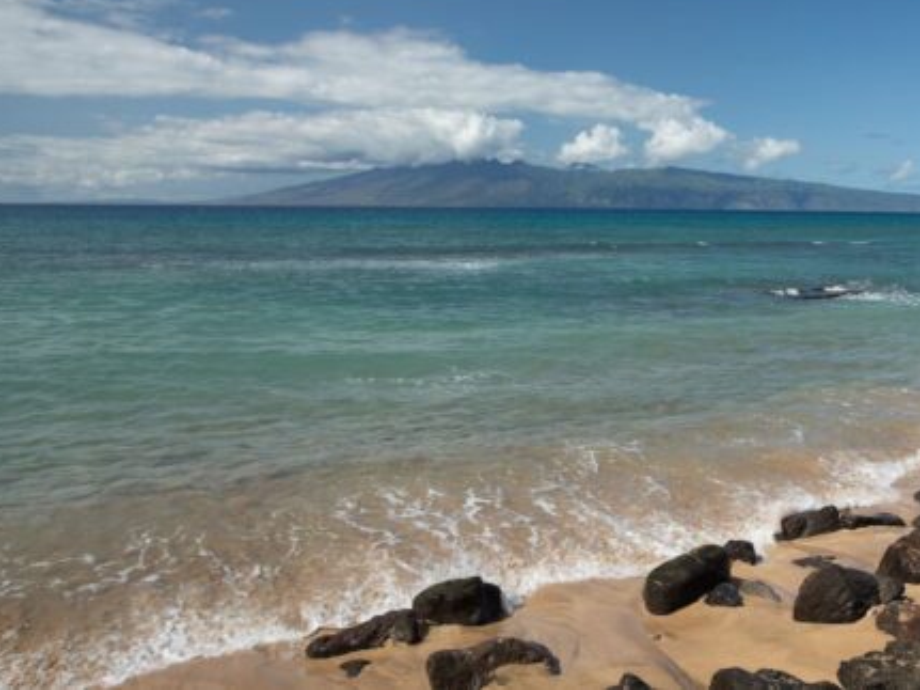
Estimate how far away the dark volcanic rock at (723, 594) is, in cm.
853.1
